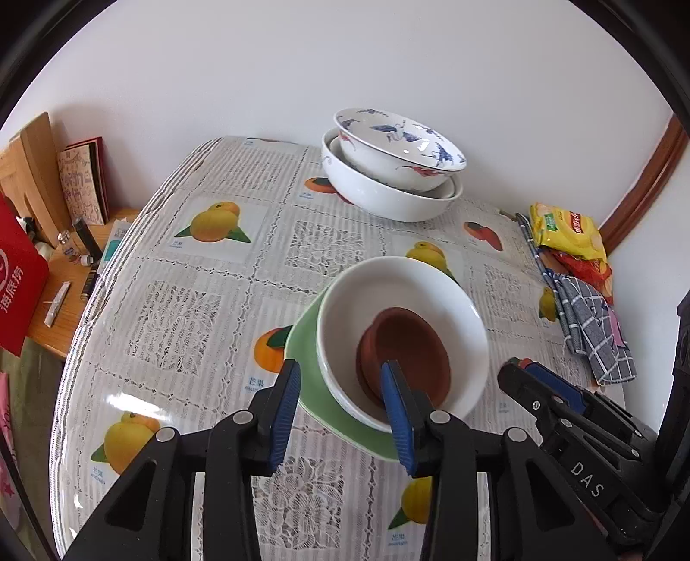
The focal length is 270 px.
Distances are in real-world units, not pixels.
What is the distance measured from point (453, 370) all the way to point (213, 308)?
0.202m

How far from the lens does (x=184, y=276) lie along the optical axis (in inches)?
8.77

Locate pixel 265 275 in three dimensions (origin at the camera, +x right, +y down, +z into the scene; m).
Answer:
(-0.072, -0.024, 0.244)

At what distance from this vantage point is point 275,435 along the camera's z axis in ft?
0.236

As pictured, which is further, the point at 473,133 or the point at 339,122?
the point at 473,133

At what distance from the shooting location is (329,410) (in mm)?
157

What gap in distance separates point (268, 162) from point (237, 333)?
275 mm

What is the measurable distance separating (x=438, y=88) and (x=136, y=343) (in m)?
0.520

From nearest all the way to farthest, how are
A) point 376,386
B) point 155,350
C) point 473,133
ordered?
1. point 376,386
2. point 155,350
3. point 473,133

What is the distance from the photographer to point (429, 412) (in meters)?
0.079

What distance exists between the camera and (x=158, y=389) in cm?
16.7

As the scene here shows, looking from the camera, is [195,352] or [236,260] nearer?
[195,352]

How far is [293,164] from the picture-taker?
1.173ft

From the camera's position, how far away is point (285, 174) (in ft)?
1.108

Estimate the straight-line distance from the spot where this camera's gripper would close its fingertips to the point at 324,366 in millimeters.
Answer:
12

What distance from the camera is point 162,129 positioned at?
0.342 metres

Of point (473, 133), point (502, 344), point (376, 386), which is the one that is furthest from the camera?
point (473, 133)

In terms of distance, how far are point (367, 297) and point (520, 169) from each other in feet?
1.589

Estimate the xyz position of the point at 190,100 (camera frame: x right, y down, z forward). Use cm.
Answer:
(-26.3, -35.1, 30.9)

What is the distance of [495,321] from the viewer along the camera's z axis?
11.30 inches

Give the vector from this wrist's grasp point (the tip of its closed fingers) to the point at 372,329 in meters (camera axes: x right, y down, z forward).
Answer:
(0.019, -0.017, 0.025)

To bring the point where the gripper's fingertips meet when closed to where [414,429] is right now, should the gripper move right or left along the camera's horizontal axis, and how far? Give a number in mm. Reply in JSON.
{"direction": "right", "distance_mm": 22}

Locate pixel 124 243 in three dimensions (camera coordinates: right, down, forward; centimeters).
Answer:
(-24.8, -6.6, 22.5)

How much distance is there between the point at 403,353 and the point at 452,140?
0.411 m

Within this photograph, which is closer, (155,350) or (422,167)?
(155,350)

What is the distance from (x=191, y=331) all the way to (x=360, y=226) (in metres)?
0.220

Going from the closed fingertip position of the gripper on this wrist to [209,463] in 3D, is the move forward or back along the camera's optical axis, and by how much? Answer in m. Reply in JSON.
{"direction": "back", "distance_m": 0.076}
